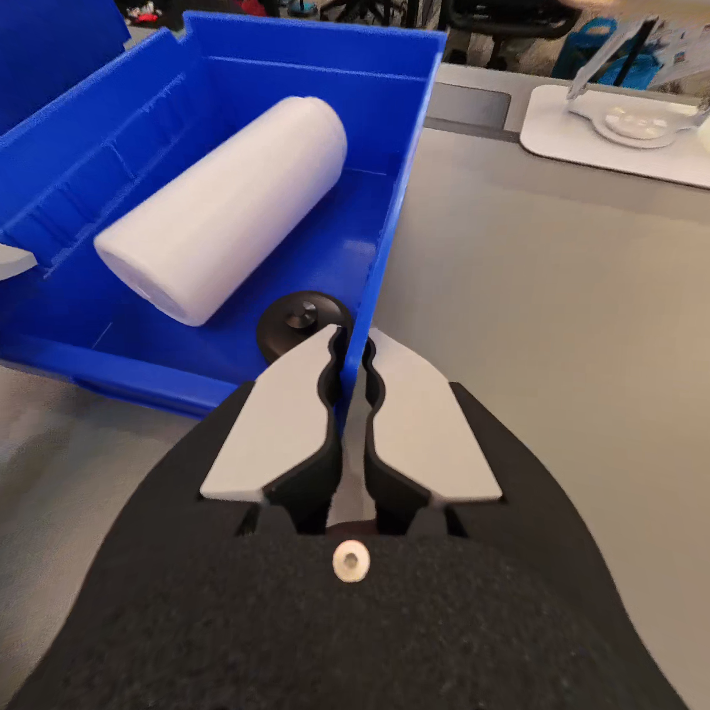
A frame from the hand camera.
the surface at [537, 305] depth ... 0.229 metres
the surface at [382, 528] depth ... 0.159 metres
the surface at [139, 327] depth ... 0.220 metres
the surface at [457, 160] depth ... 0.320 metres
the surface at [676, 406] depth ... 0.190 metres
